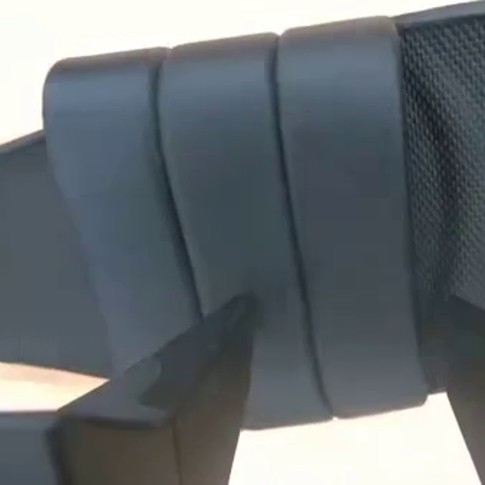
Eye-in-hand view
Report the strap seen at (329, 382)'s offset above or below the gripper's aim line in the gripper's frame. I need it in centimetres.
2.2 down
